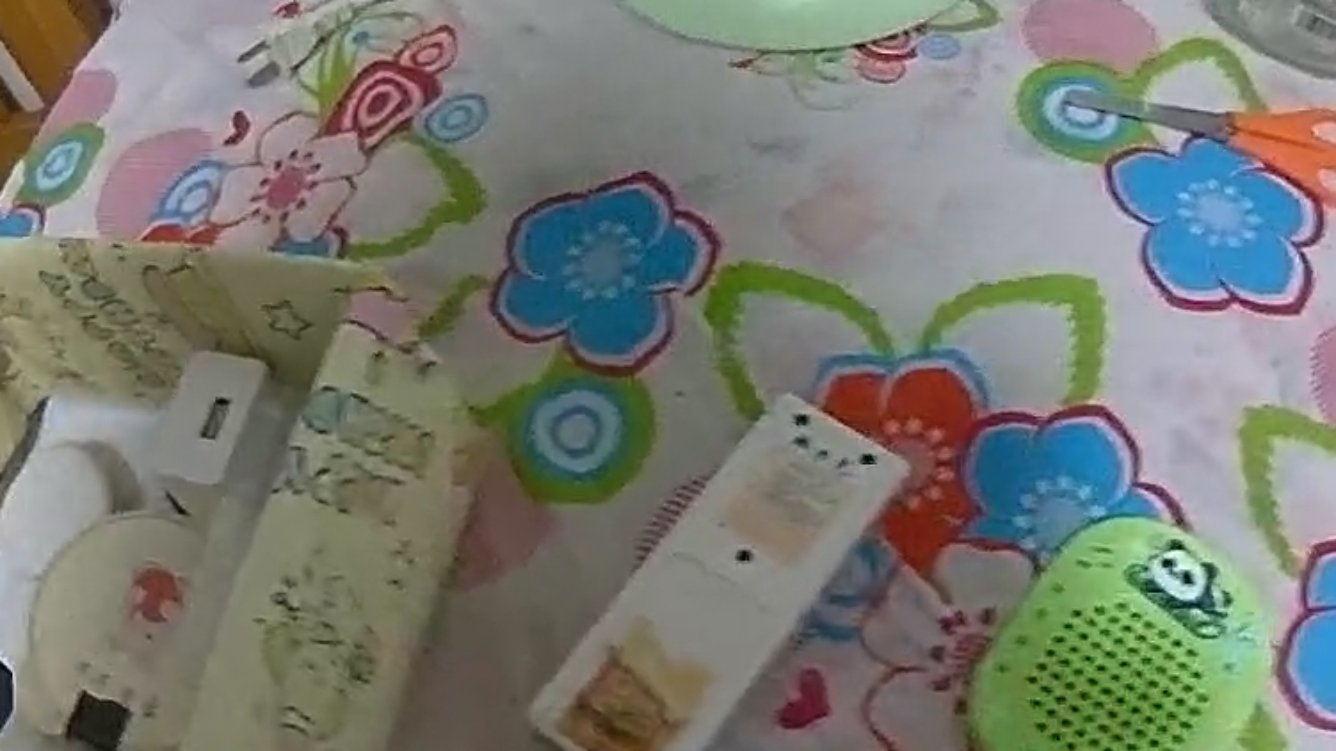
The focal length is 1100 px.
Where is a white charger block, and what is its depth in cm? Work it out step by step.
Pixel: (728, 584)
Edge pixels: (657, 548), (786, 645)
Size in the image = sqrt((786 - 657)^2 + (645 - 548)^2) = 161 px
Physical size ≈ 4.5 cm
Depth = focal length * physical size / size in the image = 1100 * 4.5 / 161 = 30.7 cm
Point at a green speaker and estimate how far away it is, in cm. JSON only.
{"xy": [1114, 689], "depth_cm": 29.4}
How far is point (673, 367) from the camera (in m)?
0.351
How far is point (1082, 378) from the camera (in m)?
0.346
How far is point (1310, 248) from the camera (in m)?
0.370
